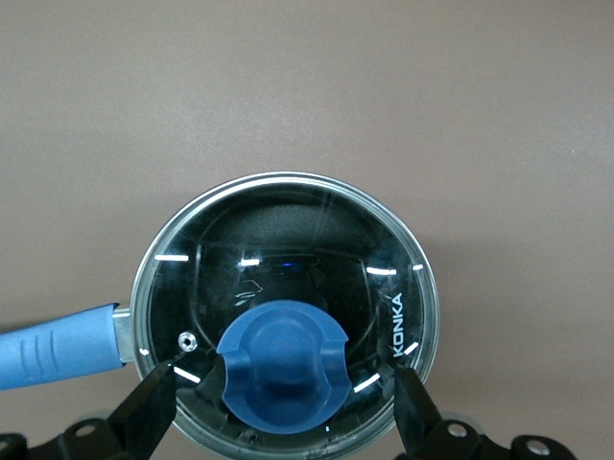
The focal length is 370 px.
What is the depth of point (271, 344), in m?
0.165
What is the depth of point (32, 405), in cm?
29.0
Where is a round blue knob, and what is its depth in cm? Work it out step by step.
Position in the image: (282, 350)
Endpoints: (280, 300), (288, 434)
Apparent size = sqrt((288 - 280)^2 + (434 - 300)^2) = 134 px
Physical size ≈ 5.9 cm
Depth = focal length * physical size / apparent size = 370 * 5.9 / 134 = 16.3 cm
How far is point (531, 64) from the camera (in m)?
0.287
